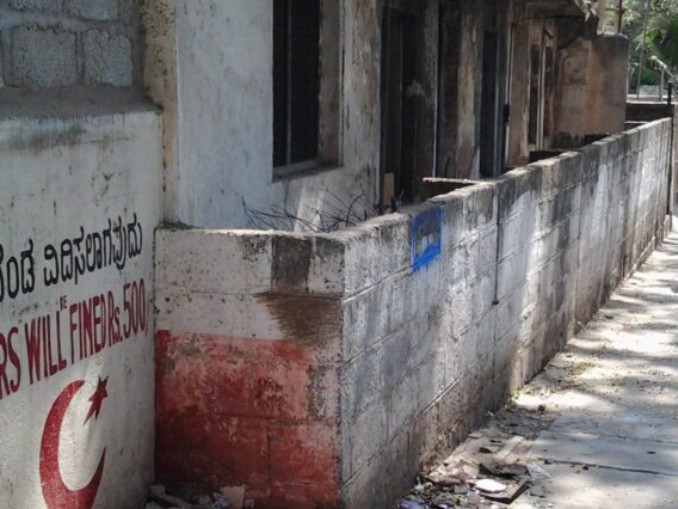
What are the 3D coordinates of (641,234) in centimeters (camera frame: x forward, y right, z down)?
(1515, 408, -27)

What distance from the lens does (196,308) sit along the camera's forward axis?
4833mm

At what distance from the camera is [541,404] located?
26.1 feet

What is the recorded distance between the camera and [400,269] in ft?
17.3

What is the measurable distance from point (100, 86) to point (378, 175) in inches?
165

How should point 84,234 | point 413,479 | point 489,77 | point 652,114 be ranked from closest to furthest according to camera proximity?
point 84,234 < point 413,479 < point 489,77 < point 652,114

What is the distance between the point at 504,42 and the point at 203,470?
977 cm

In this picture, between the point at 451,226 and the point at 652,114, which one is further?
the point at 652,114

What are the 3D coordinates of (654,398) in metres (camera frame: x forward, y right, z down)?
(8.21, 2.32, 1.06)

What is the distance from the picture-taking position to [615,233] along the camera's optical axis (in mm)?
12391

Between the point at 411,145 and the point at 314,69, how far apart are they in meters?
2.94

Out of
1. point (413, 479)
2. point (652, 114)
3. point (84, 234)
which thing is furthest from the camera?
point (652, 114)

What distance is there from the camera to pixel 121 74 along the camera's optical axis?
484 cm

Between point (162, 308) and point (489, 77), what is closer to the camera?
point (162, 308)

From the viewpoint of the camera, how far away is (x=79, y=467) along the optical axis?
172 inches

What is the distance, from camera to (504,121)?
14337 mm

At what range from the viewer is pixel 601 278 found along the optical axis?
11696 millimetres

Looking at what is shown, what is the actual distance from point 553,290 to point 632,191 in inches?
197

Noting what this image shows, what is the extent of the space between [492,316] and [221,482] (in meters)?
2.76

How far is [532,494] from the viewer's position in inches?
235

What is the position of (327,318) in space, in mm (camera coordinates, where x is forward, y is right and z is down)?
(4611, -45, 259)

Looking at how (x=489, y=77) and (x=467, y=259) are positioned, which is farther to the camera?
(x=489, y=77)

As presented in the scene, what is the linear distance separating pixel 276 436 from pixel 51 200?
1380 millimetres
